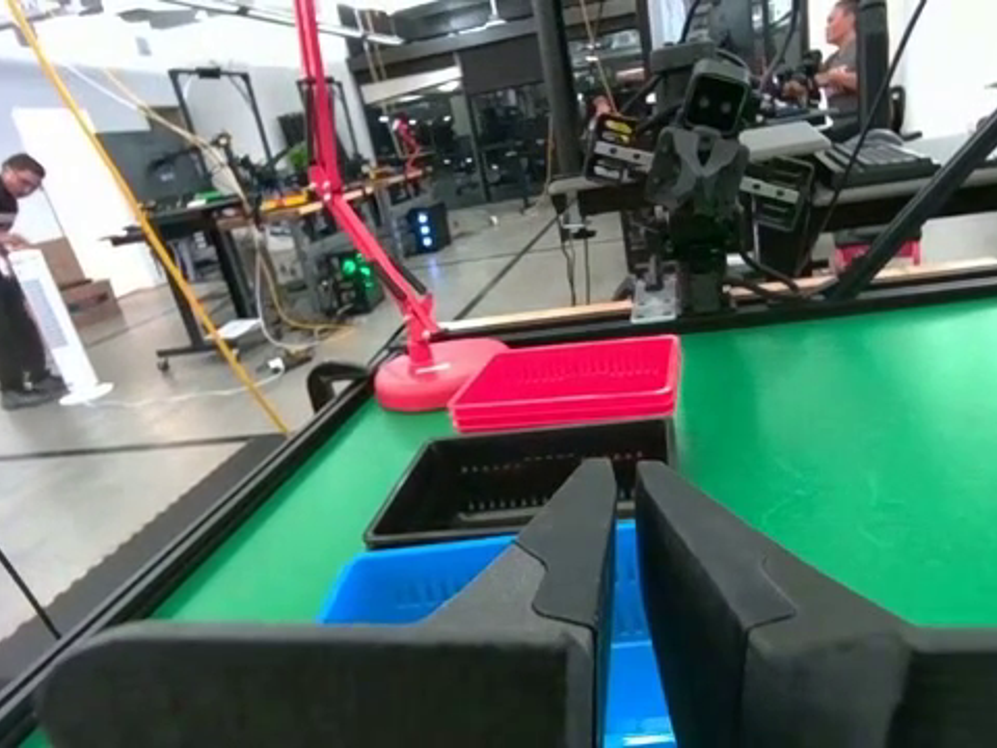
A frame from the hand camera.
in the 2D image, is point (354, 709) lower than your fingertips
Yes.
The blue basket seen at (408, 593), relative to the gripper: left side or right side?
Left.
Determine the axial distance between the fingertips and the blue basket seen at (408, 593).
16.1 centimetres.
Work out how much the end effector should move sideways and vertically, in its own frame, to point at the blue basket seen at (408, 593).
Left: 8.0 centimetres / down: 14.1 centimetres.
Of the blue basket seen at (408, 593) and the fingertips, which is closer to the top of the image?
The fingertips.
